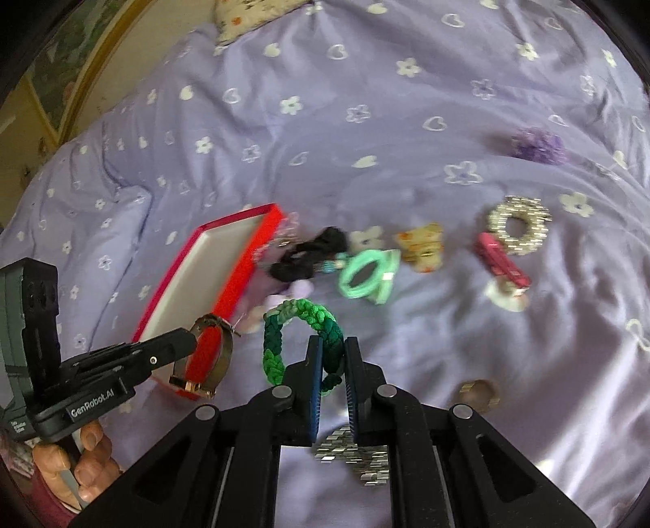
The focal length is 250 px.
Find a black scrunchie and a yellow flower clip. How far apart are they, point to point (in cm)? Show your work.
Black scrunchie: pixel (309, 254), depth ~ 23.6 cm
Yellow flower clip: pixel (423, 246), depth ~ 19.5 cm
Gap across the image ~ 9.6 cm
Depth gap = 23.6 - 19.5 = 4.1 cm
Distance = sqrt(gap across the image**2 + depth gap**2) = sqrt(9.6**2 + 4.1**2) = 10.4 cm
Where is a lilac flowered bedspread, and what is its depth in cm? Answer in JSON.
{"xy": [366, 122], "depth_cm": 38.4}
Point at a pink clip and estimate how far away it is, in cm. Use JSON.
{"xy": [502, 260], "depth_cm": 16.5}
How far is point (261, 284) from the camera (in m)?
0.29
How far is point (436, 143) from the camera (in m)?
0.29
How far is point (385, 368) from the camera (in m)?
0.16
